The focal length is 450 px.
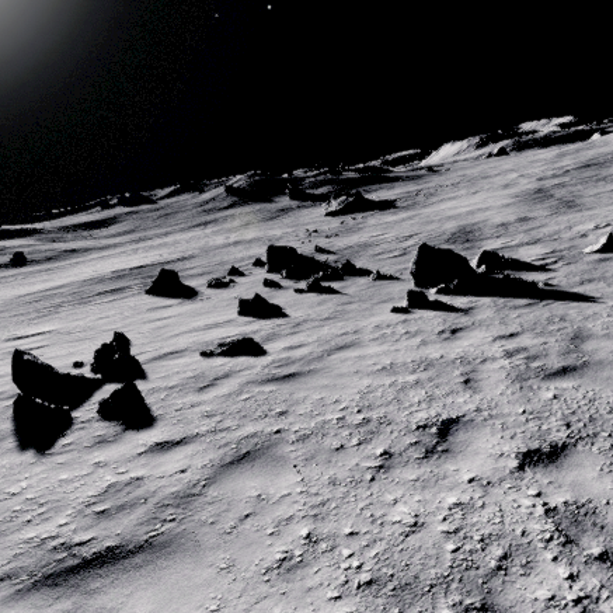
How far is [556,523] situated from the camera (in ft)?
10.5

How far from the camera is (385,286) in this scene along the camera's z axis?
47.8 ft

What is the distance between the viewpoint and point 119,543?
3785 mm

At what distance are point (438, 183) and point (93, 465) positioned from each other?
72.2 meters

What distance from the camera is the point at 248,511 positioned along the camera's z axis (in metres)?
3.94

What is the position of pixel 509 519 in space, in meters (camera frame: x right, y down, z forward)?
(1.55, 1.62, 3.31)

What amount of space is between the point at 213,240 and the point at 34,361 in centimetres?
3918

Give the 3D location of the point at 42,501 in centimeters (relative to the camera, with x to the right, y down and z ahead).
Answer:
(-260, 194, 464)

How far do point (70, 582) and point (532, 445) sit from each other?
13.4 ft

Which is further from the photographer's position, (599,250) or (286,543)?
(599,250)

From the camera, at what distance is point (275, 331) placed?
1095cm

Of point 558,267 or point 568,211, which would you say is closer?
point 558,267

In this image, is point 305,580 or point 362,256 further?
point 362,256

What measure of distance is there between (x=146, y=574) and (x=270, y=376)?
4268 millimetres

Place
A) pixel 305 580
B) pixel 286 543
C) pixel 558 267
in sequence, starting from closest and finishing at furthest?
pixel 305 580
pixel 286 543
pixel 558 267

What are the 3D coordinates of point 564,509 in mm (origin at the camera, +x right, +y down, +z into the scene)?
(1987, 1565, 3321)

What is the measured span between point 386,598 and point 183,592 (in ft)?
4.57

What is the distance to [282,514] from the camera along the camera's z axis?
12.5 ft

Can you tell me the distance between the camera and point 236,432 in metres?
5.55

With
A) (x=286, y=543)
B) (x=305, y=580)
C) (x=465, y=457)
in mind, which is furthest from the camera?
(x=465, y=457)

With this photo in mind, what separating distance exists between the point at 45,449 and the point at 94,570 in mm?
2928

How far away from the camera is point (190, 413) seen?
6.41 meters

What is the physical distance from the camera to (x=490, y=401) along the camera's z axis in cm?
533
